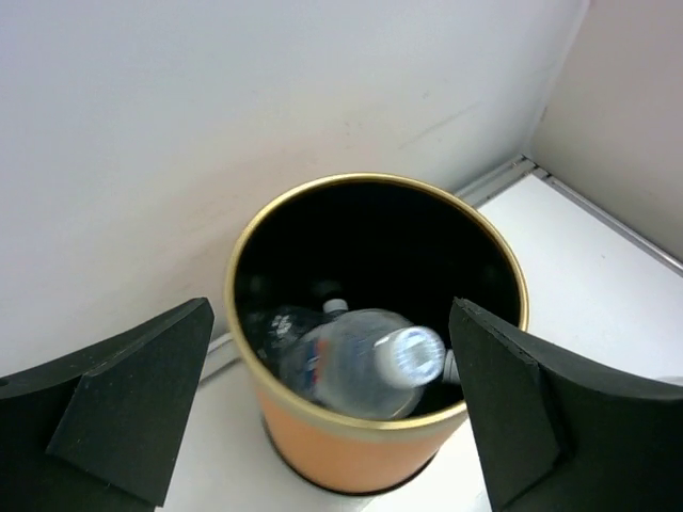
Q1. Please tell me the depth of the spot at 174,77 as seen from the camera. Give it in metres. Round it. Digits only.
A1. 0.33

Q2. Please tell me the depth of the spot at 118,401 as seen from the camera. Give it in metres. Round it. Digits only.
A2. 0.09

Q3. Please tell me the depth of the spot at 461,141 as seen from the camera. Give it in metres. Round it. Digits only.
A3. 0.68

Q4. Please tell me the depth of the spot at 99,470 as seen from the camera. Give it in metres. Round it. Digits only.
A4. 0.08

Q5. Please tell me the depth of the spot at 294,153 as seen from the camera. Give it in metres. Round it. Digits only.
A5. 0.46

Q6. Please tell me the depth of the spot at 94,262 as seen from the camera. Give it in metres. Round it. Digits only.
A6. 0.40

